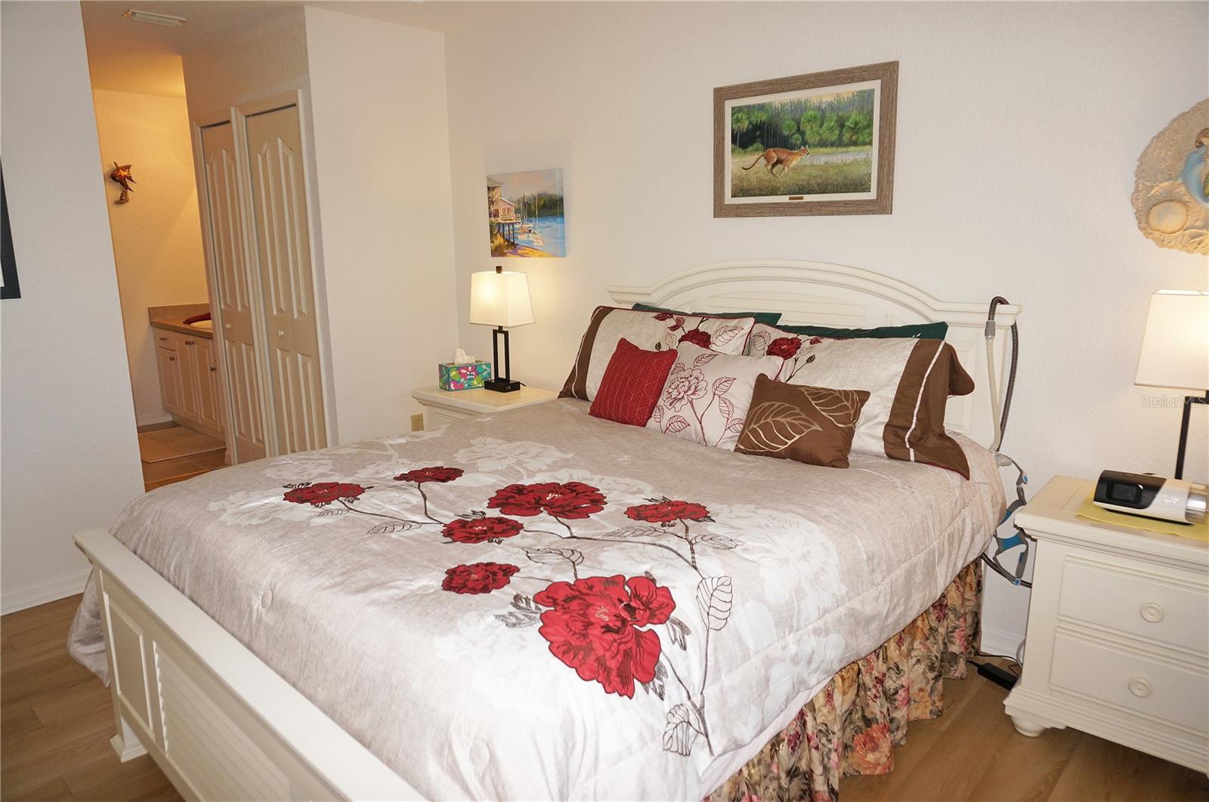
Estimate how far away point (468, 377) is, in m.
3.92
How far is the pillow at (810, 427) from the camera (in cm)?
244.9
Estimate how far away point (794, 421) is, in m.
2.39
